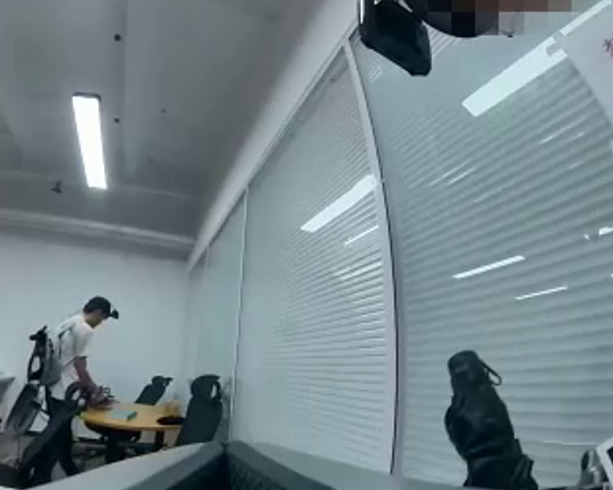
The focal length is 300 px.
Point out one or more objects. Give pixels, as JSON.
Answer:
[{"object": "umbrella", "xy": [485, 426]}]

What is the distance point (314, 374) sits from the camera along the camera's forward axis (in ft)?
2.953

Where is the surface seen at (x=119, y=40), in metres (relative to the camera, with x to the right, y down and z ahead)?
(-1.412, -1.788, 1.953)

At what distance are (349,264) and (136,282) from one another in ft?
11.390

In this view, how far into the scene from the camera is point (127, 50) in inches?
78.58

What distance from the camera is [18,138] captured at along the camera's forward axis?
8.084ft

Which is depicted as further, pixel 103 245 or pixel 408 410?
pixel 103 245

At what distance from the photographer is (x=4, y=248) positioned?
258.6cm

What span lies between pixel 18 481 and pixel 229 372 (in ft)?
4.281

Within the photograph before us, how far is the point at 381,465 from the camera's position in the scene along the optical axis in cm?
56.8

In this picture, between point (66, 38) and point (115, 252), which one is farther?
point (115, 252)

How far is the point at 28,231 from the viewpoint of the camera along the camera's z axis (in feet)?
9.283

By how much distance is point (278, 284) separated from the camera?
126.9 centimetres

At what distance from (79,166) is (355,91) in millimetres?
3659

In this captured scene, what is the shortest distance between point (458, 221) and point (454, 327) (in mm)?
209

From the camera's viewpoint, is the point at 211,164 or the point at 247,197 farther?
the point at 211,164

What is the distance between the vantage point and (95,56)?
2010 millimetres

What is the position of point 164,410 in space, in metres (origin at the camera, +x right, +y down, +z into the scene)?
(-1.101, 1.335, 1.959)
